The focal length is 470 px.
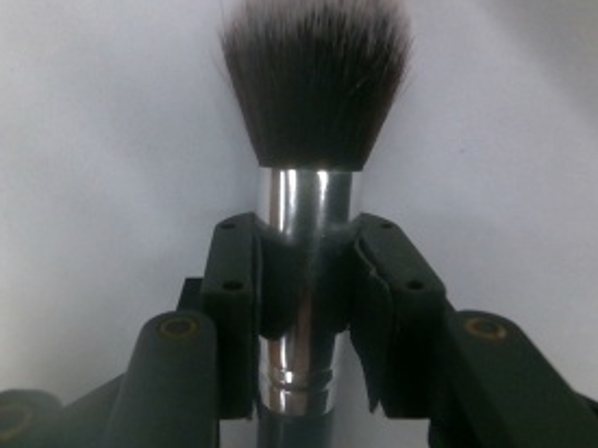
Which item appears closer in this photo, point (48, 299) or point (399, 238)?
point (399, 238)

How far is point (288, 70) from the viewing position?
0.071 m

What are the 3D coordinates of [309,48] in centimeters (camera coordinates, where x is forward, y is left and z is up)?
(6.8, -0.1, 2.5)

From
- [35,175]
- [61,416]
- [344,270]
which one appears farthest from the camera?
[35,175]

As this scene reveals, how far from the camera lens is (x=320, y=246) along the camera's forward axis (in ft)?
0.257

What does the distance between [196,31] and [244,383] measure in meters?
0.073

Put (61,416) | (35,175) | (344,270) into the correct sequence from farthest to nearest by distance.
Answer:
(35,175)
(344,270)
(61,416)

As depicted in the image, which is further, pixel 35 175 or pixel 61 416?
pixel 35 175

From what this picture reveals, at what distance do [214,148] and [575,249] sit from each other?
0.086 metres

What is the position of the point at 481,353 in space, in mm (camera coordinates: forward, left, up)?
(67, -25, -18)

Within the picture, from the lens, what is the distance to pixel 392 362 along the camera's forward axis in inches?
2.91

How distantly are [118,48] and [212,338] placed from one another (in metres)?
0.070

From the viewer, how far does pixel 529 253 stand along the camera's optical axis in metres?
0.114

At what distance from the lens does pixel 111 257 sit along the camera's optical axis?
10.8 centimetres

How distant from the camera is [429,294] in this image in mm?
71

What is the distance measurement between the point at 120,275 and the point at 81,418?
0.051m

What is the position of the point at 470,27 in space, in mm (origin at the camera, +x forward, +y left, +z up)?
(104, -37, 42)

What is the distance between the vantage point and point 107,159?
0.104 meters

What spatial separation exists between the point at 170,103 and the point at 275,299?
0.051 metres

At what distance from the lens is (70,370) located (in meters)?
0.113

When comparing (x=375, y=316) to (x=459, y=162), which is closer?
(x=375, y=316)

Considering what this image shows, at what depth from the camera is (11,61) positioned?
99mm
